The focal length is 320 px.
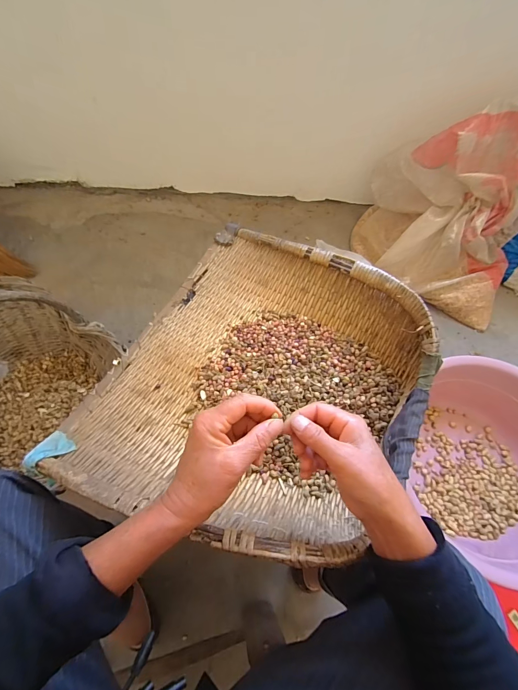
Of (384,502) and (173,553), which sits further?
(173,553)

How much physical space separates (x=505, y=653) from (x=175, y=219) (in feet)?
4.125

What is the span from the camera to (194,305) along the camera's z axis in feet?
2.005

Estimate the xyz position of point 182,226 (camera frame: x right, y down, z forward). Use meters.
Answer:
(-0.274, -0.424, 1.156)

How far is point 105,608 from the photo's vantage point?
25.2 cm

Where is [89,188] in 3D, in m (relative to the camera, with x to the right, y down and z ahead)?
(-0.630, -0.580, 1.197)

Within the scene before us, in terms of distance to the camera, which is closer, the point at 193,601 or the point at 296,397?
the point at 296,397

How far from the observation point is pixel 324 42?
103.2 cm

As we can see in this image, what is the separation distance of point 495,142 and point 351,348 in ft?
2.650

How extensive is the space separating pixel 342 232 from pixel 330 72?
502mm

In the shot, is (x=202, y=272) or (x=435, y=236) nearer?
(x=202, y=272)

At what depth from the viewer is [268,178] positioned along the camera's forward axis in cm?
121.9

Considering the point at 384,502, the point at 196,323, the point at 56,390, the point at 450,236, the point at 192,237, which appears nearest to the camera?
the point at 384,502

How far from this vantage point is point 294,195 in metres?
1.236

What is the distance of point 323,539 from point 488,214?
1.016m

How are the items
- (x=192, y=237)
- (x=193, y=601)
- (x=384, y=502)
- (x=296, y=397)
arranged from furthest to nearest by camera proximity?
(x=192, y=237), (x=193, y=601), (x=296, y=397), (x=384, y=502)

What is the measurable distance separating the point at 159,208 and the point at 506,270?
3.938ft

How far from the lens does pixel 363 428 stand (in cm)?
30.0

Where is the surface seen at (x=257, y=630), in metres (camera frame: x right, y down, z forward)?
(-0.003, 0.516, 0.576)

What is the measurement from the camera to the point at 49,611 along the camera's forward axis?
0.233 metres

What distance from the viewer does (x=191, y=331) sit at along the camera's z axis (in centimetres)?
57.9

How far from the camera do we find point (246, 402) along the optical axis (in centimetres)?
28.5

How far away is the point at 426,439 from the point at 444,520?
189 millimetres
